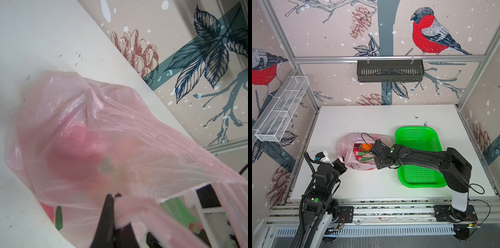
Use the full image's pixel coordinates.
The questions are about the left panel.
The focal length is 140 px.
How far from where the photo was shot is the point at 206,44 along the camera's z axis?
1.779ft

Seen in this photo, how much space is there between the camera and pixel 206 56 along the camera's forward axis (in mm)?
573

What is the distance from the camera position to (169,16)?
48.7 centimetres

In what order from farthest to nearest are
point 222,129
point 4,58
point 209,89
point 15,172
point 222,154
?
point 222,154 > point 222,129 > point 209,89 > point 4,58 > point 15,172

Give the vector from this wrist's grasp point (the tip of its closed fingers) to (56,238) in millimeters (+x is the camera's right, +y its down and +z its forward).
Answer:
(-86, 99, 94)

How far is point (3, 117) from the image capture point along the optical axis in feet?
0.611

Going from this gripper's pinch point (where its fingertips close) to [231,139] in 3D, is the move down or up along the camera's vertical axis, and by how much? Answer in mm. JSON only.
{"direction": "down", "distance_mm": 34}

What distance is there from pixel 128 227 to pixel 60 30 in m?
0.417

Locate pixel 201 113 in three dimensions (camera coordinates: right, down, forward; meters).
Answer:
(0.402, -0.056, 0.773)

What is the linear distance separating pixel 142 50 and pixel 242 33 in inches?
13.34

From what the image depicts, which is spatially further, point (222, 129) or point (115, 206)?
point (222, 129)

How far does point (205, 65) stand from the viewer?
1.961 feet

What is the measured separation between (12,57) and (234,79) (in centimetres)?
78.0

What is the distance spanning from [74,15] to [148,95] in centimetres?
38.4

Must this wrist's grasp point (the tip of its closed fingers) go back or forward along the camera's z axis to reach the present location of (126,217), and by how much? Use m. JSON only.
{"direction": "back", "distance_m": 0.022}

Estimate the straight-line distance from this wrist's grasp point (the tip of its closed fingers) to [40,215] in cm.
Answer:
15.4

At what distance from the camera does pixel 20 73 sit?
226mm

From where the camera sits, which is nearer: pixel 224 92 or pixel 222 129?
pixel 224 92

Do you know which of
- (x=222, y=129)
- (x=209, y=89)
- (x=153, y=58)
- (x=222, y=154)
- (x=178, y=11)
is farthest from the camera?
(x=222, y=154)

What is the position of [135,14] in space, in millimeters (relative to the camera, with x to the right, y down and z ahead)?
(39, -360, 485)

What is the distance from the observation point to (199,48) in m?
0.555

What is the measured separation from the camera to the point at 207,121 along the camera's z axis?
811 mm

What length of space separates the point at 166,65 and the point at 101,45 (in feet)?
0.959

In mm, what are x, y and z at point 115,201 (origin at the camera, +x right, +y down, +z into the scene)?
(-5, 43, 84)

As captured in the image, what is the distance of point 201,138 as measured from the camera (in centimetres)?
90.7

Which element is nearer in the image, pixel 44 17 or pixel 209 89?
pixel 44 17

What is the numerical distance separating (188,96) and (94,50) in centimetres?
50.2
